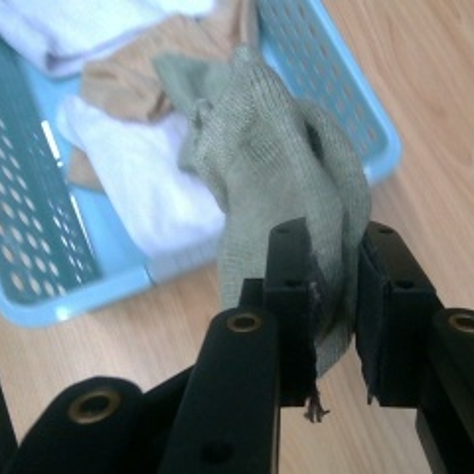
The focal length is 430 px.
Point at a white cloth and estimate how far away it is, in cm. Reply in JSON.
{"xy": [166, 210], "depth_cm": 26.6}
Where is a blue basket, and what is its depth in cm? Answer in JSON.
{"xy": [66, 263], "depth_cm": 27.0}
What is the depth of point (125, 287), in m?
0.196
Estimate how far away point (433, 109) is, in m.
0.330
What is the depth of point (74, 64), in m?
0.303
